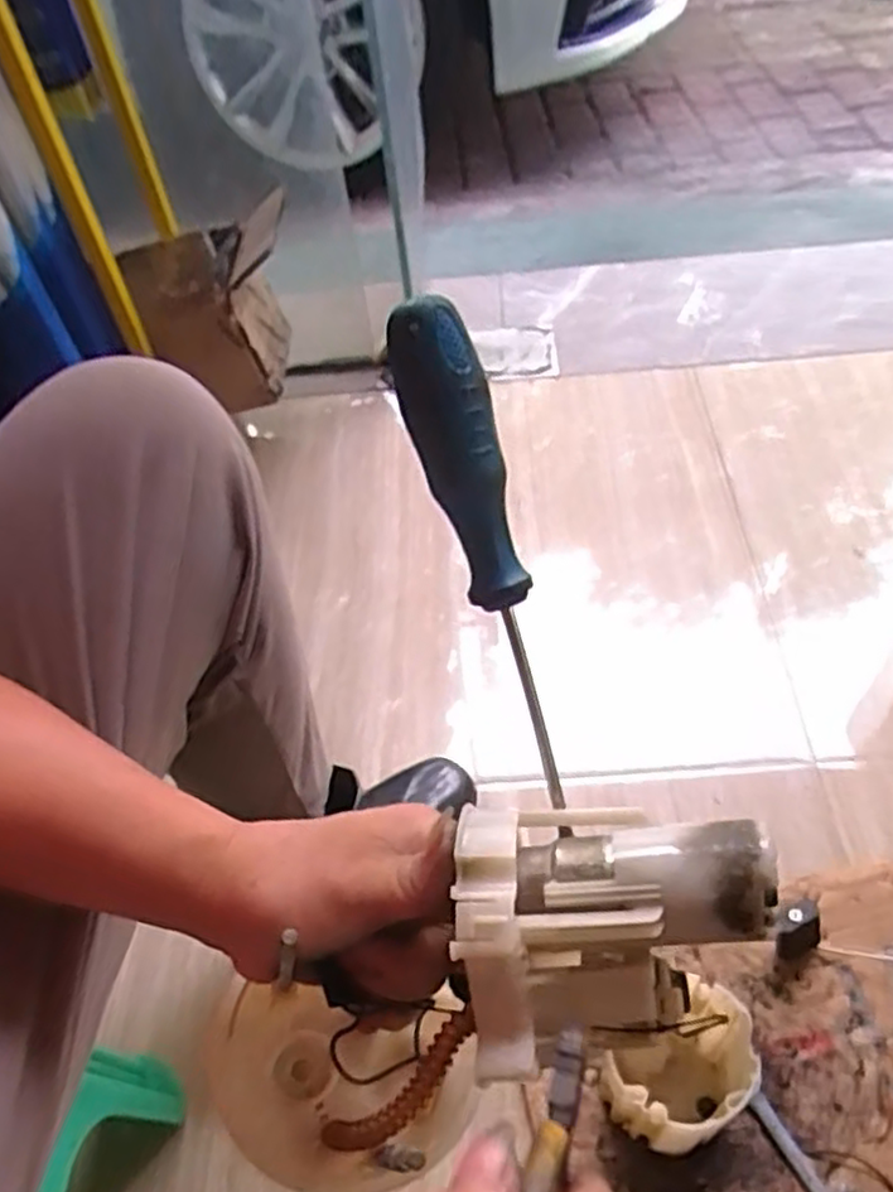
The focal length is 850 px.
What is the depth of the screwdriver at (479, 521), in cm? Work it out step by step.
Edges: (398, 307), (563, 808)
Actual size across the line of sight ≈ 17.7 cm
Apparent size = √((563 - 398)² + (808 - 307)²) = 527 px
Depth = focal length · actual size / apparent size = 850 · 17.7 / 527 = 28.5 cm
